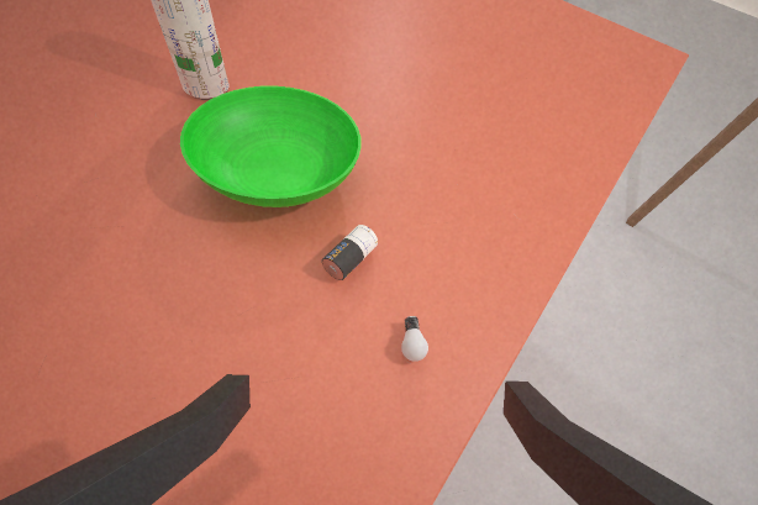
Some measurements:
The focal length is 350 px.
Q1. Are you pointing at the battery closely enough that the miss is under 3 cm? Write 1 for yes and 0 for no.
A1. 0

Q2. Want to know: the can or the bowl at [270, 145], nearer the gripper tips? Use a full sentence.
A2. Out of the can and the bowl, the TCP is closer to the bowl.

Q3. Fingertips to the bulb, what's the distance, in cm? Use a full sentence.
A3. Measured from the fingertips, the bulb is 12.9 cm away.

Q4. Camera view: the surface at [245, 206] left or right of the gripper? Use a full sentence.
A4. Relative to the end effector, the surface at [245, 206] falls on the left.

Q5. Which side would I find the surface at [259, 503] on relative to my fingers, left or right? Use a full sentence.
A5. The lateral correction needed for the surface at [259, 503] is to the left.

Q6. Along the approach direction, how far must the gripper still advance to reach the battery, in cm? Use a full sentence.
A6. To be level with the battery, the gripper must still advance 16.6 cm.

